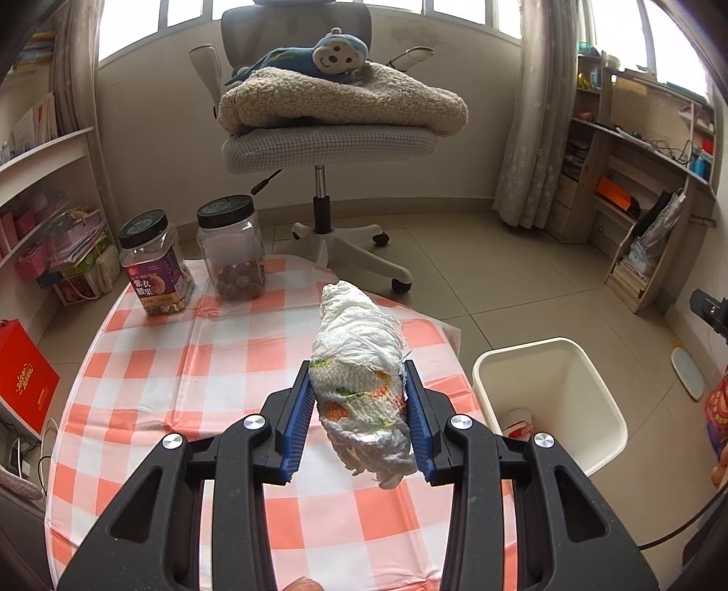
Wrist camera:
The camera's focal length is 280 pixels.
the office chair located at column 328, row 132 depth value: 44.8 cm
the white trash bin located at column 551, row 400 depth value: 41.4 cm
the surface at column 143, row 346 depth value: 36.1 cm
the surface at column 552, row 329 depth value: 76.4 cm
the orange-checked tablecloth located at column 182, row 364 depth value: 34.1 cm
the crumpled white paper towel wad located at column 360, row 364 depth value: 9.8 cm
